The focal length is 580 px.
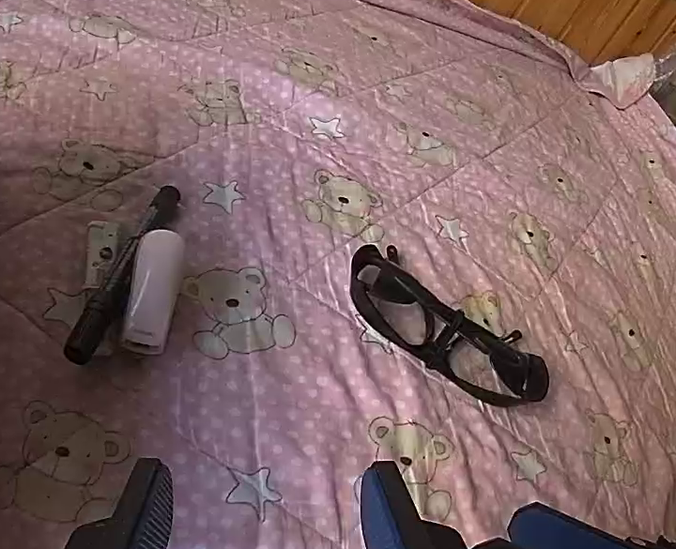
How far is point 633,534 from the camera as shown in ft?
1.099

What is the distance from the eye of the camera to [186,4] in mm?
500

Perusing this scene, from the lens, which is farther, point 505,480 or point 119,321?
point 505,480

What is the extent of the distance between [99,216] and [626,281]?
18.51 inches

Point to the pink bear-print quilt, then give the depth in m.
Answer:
[313,216], 0.386 m

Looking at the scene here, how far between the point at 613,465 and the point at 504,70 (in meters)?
0.513

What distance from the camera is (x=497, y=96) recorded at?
0.631 metres

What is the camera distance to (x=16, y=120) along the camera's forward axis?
333 millimetres

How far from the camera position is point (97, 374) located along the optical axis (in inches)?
10.23

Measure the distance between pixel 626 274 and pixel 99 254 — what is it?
0.475 metres

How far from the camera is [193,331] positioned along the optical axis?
29.8 cm

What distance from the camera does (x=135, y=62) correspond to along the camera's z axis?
0.414 m

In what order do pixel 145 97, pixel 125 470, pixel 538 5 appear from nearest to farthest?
pixel 125 470
pixel 145 97
pixel 538 5

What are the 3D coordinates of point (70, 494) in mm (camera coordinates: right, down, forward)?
(-115, 95, 218)

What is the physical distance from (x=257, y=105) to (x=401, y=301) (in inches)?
8.08

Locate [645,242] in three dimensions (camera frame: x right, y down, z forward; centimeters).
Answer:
(34.9, -4.2, 58.7)

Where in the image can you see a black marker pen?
(120, 277)

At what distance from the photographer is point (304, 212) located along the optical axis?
383 mm

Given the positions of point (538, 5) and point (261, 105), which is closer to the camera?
point (261, 105)
